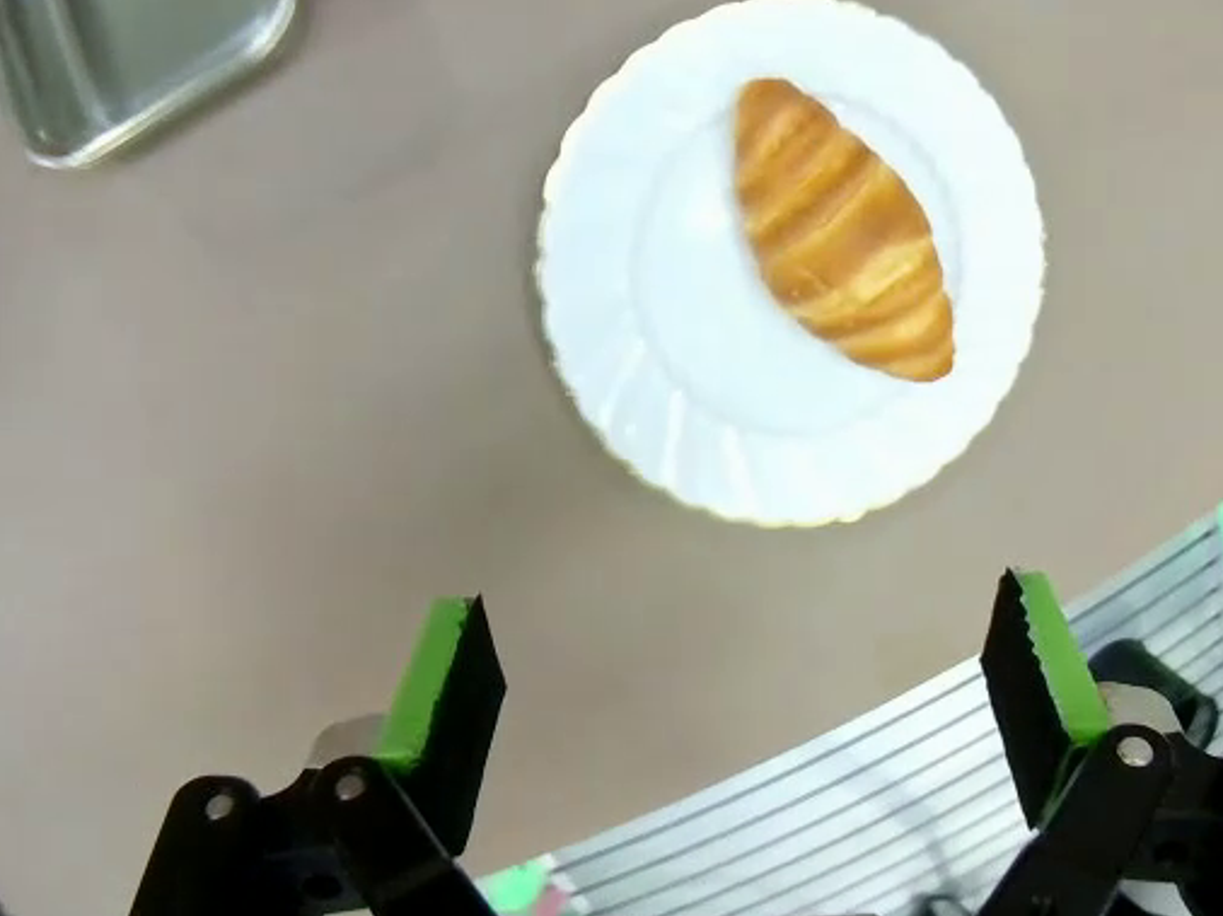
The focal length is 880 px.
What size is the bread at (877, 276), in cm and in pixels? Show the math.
Real span ≈ 12.5 cm
Opposite edges: (736, 147), (955, 347)
Apparent span = √((955 − 736)² + (347 − 147)²) = 297 px
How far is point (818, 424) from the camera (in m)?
0.379
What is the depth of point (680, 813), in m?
0.583
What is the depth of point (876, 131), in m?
0.358
